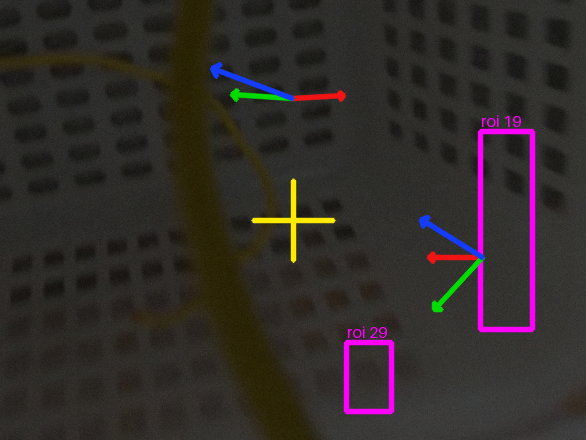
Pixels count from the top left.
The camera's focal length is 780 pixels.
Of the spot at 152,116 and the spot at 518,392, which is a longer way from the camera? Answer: The spot at 152,116
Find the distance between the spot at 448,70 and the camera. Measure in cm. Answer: About 22.0 cm
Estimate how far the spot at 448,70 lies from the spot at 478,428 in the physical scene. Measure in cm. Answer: About 9.5 cm
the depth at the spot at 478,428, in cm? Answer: About 20.4 cm
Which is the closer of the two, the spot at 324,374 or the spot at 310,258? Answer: The spot at 324,374
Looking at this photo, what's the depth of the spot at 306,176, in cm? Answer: About 27.1 cm
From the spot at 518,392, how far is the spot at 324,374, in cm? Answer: About 4.8 cm
